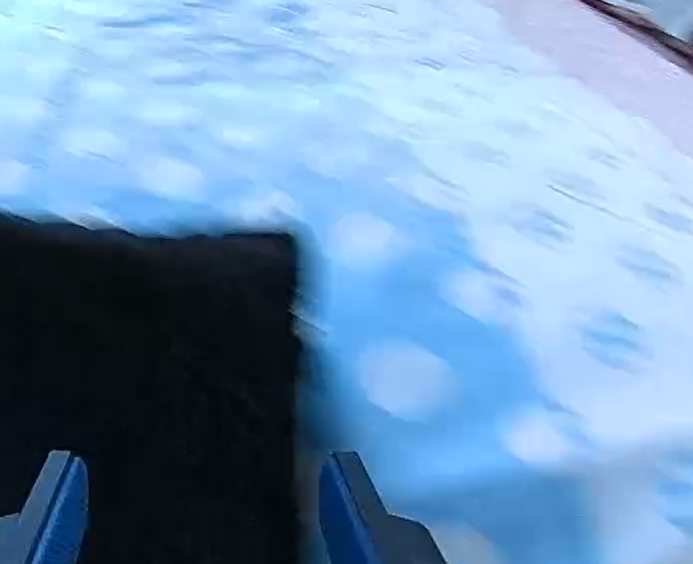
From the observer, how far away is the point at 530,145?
35.9 centimetres

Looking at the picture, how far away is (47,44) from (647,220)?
444mm

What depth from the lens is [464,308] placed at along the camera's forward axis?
24.3cm

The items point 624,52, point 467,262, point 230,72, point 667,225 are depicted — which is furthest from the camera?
point 624,52

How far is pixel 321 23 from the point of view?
51.8 cm

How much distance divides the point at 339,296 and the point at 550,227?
11.4 centimetres

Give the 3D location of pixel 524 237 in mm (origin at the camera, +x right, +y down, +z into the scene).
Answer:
(85, -21, 279)

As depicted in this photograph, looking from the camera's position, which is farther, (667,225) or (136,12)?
(136,12)

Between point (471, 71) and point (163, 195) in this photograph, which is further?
point (471, 71)

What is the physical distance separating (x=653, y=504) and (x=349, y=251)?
0.163 m

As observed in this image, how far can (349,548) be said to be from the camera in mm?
97

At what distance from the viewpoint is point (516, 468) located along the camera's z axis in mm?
189

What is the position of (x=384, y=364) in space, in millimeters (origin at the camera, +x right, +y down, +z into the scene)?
(14, 30, 224)

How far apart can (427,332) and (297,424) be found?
64 mm

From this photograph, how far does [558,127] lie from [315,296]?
9.52 inches

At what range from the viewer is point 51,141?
1.056 ft

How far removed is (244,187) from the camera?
0.305 meters

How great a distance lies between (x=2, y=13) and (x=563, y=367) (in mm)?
559

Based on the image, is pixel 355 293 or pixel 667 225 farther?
pixel 667 225

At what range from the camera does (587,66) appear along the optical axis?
0.558 meters

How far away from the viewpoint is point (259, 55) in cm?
44.4

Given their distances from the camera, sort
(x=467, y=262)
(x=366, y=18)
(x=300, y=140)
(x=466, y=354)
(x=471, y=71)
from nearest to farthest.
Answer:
(x=466, y=354), (x=467, y=262), (x=300, y=140), (x=471, y=71), (x=366, y=18)

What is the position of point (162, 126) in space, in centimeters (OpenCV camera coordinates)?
(-10.7, -9.4, 34.7)
